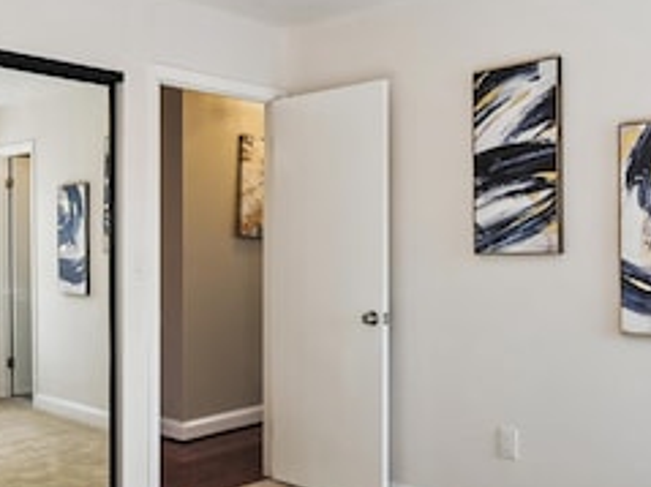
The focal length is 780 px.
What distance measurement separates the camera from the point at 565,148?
3.23m

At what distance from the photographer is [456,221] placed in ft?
11.8

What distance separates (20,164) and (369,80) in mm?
1700

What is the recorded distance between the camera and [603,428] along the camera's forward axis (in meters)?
3.12

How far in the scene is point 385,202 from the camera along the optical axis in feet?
12.2

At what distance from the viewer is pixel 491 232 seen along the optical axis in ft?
11.2

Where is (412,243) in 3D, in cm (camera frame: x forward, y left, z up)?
(376, -42, 0)

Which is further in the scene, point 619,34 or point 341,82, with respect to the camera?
point 341,82

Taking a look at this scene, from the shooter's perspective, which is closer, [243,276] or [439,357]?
[439,357]

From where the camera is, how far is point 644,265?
117 inches

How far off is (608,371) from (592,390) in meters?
0.11

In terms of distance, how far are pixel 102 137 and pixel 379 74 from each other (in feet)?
4.52

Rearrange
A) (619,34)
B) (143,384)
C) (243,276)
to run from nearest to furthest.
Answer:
(619,34) < (143,384) < (243,276)

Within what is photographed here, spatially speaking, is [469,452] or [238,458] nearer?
[469,452]

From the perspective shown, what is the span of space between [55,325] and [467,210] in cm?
189

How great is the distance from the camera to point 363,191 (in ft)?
12.5

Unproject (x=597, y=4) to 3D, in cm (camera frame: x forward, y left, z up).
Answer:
(313, -109, 96)

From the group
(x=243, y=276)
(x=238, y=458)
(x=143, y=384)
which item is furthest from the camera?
(x=243, y=276)

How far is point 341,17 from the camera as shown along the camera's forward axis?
404 centimetres

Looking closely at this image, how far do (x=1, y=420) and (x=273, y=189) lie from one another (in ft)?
5.89

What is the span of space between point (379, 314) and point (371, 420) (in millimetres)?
515

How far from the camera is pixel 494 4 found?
3443 mm

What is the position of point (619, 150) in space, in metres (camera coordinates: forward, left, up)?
(3.05, -1.15, 0.36)
